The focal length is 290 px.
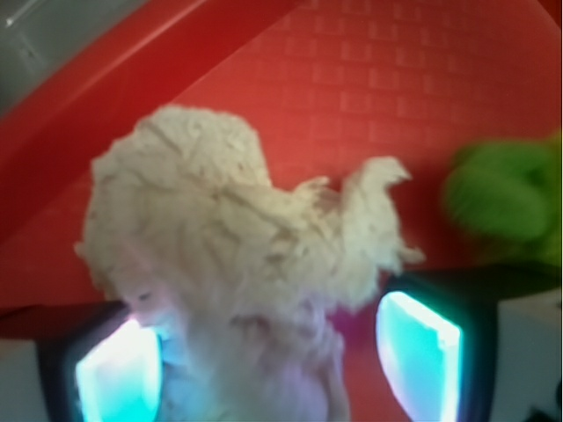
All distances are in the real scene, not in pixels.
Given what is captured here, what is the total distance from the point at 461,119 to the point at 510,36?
0.040 meters

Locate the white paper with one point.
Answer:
(230, 236)

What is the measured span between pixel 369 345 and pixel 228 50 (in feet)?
0.288

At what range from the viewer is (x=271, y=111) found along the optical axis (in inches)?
3.12

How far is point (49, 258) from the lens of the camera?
73mm

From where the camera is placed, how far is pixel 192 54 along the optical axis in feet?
0.242

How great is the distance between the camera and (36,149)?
65mm

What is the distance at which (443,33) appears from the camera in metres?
0.084

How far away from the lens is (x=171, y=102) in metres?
0.079

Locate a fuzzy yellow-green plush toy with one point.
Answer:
(511, 193)

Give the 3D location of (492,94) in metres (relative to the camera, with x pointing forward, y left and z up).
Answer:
(0.082, -0.068, 0.037)

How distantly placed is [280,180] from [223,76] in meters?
0.034

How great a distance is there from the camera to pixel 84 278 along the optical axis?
7.2cm

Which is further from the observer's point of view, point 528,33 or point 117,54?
point 528,33

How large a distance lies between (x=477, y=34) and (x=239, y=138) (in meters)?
0.083

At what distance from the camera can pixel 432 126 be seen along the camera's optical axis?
0.264ft

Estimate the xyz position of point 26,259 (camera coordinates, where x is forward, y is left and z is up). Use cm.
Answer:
(7.3, 6.4, -1.2)
